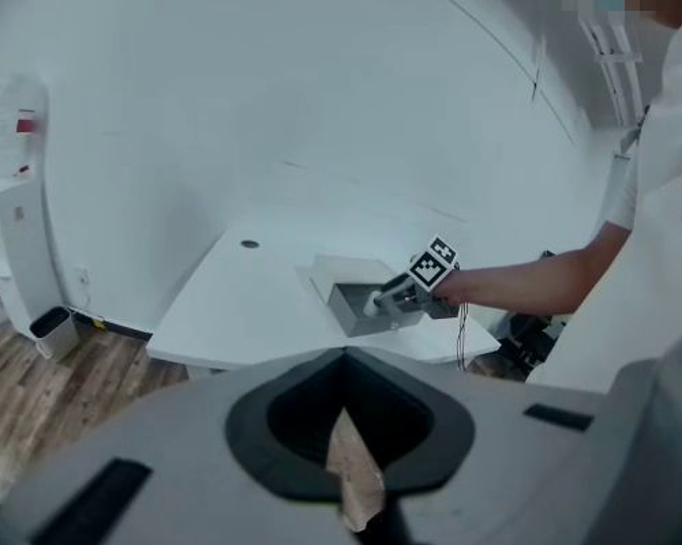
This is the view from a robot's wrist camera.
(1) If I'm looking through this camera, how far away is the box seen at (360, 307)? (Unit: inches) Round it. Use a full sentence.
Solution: In this image, the depth of the box seen at (360, 307) is roughly 18 inches.
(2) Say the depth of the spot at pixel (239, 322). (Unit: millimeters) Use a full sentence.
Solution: From the lens, the spot at pixel (239, 322) is about 378 millimeters away.
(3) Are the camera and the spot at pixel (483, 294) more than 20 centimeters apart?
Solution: Yes.
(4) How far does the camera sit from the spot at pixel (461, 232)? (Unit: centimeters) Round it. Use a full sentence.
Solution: The distance between the lens and the spot at pixel (461, 232) is 102 centimeters.
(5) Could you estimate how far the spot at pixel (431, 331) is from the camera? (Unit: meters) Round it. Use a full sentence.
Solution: The range from the camera to the spot at pixel (431, 331) is 0.54 meters.
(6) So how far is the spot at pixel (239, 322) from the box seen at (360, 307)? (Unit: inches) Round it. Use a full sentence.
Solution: The spot at pixel (239, 322) and the box seen at (360, 307) sit about 10 inches from each other.
